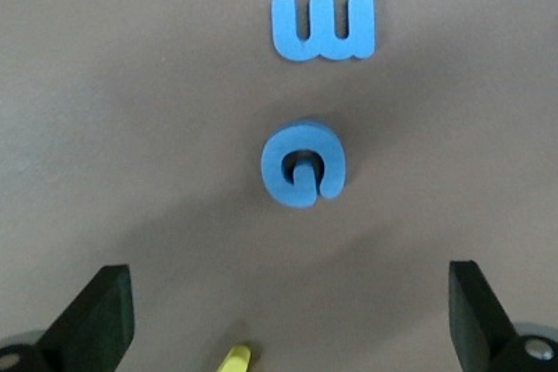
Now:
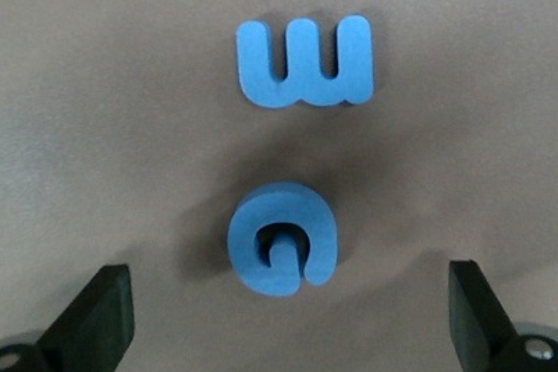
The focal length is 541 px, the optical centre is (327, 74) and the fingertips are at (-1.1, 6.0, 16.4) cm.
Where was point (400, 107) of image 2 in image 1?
[395, 62]
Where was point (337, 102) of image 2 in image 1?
[347, 57]
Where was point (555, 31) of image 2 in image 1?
[514, 6]
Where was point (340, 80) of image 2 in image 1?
[350, 40]
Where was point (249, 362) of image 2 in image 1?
[275, 261]
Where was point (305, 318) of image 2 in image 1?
[319, 226]
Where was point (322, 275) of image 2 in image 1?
[333, 190]
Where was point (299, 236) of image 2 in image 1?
[316, 160]
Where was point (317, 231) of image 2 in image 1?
[330, 157]
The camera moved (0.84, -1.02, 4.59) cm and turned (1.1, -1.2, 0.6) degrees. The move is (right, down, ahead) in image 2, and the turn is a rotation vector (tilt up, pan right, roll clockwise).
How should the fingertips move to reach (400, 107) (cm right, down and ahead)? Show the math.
Match in image 1: (395, 62)
Lens distortion: small
With the camera's turn undone = (395, 62) rotated by (-1.1, 1.2, -0.6) degrees = (406, 72)
Parallax in y = 72 − 107 = -35 px
Pixels from centre = 72 − 74 = -2 px
Depth = (focal length × move down − pixels from centre × move ahead) / parallax = (541 × (-1.02) − (-2) × 4.59) / (-35) = (-551.82 − (-9.18)) / (-35) = -542.64 / (-35) = 15.5 cm
Right of the camera = (x − centre x) × depth / focal length = (400 − 327) × 15.5 / 541 = 2.1 cm
Down from the camera = (y − centre y) × depth / focal length = (107 − 74) × 15.5 / 541 = 0.9 cm
Offset = (right, down, depth) − fingertips = (2.1, 0.9, 15.5) − (-1.1, 6.0, 16.4) = (3.2, -5.1, -0.9) cm
If I closed now, would that point be between the fingertips? no
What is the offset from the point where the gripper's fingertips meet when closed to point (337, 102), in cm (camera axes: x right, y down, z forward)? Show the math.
Match in image 1: (347, 57)
Lens distortion: small
With the camera's turn undone = (347, 57) rotated by (-1.1, 1.2, -0.6) degrees = (358, 67)
Parallax in y = 67 − 102 = -35 px
Pixels from centre = 67 − 74 = -7 px
Depth = (focal length × move down − pixels from centre × move ahead) / parallax = (541 × (-1.02) − (-7) × 4.59) / (-35) = (-551.82 − (-32.13)) / (-35) = -519.69 / (-35) = 14.8 cm
Right of the camera = (x − centre x) × depth / focal length = (337 − 327) × 14.8 / 541 = 0.3 cm
Down from the camera = (y − centre y) × depth / focal length = (102 − 74) × 14.8 / 541 = 0.8 cm
Offset = (right, down, depth) − fingertips = (0.3, 0.8, 14.8) − (-1.1, 6.0, 16.4) = (1.4, -5.2, -1.6) cm
If I closed now, would that point be between the fingertips? no
